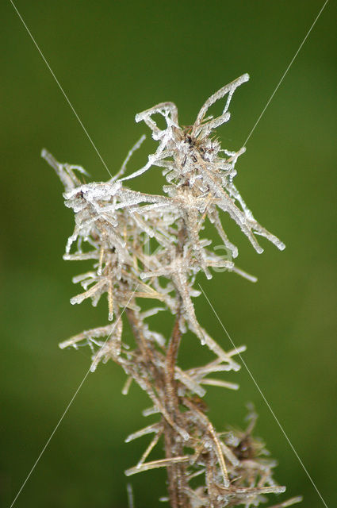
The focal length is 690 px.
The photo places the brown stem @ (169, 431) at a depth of 14.1 centimeters.
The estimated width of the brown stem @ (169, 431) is 0.3 centimeters.
